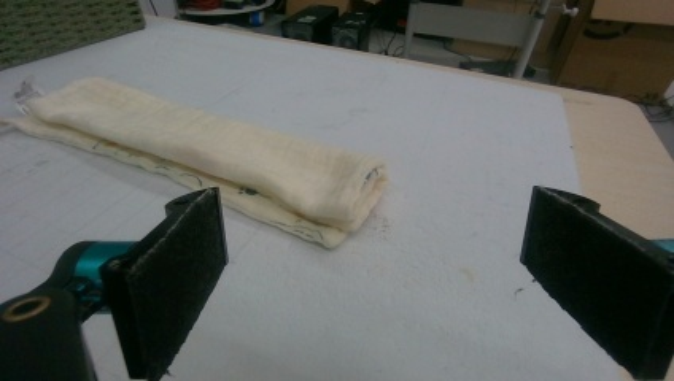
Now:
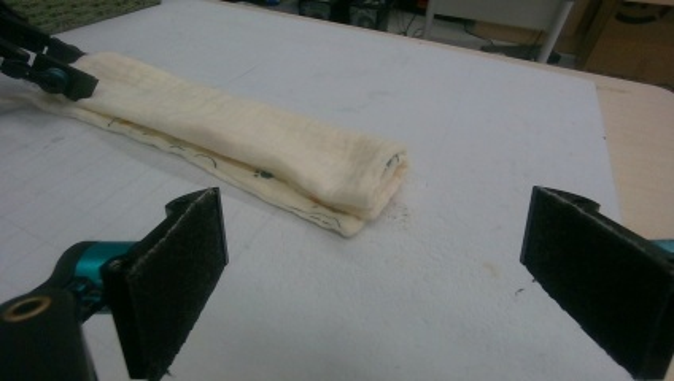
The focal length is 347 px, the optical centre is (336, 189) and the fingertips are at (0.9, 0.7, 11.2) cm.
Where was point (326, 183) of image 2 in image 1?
[309, 198]
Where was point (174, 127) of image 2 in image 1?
[160, 148]
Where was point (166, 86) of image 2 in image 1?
[151, 108]
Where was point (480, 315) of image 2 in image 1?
[458, 318]
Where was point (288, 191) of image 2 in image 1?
[272, 206]
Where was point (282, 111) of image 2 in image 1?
[265, 130]
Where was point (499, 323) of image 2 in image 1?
[476, 325]
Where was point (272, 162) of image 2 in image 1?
[257, 179]
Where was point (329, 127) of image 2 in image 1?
[311, 145]
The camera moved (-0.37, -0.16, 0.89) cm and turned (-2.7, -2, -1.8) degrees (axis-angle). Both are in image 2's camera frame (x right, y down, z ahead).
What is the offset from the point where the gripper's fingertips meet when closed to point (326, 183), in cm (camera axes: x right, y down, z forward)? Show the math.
Match in image 1: (309, 198)
Lens distortion: small
With the camera's turn undone = (309, 198) rotated by (2.7, 2, 1.8) degrees = (321, 181)
Shift in x = 321 - 326 = -5 px, too small to triangulate
Depth ~ 20.2 cm
Right of the camera = (x - centre x) * depth / focal length = (326 - 336) * 20.2 / 347 = -0.6 cm
Down from the camera = (y - centre y) * depth / focal length = (183 - 189) * 20.2 / 347 = -0.3 cm
From the fingertips = (right, down, depth) - fingertips = (-0.6, -0.3, 20.2) - (0.9, 0.7, 11.2) = (-1.5, -1.0, 9.0) cm
Between the fingers? no
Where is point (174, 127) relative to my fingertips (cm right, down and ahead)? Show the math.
Match in image 1: (160, 148)
Lens distortion: small
With the camera's turn undone = (160, 148) rotated by (2.7, 2, 1.8) degrees = (175, 127)
Shift in x = 175 - 174 = 1 px, too small to triangulate
Depth ~ 23.4 cm
Right of the camera = (x - centre x) * depth / focal length = (174 - 336) * 23.4 / 347 = -10.9 cm
Down from the camera = (y - centre y) * depth / focal length = (127 - 189) * 23.4 / 347 = -4.2 cm
From the fingertips = (right, down, depth) - fingertips = (-10.9, -4.2, 23.4) - (0.9, 0.7, 11.2) = (-11.8, -4.9, 12.2) cm
Between the fingers? no
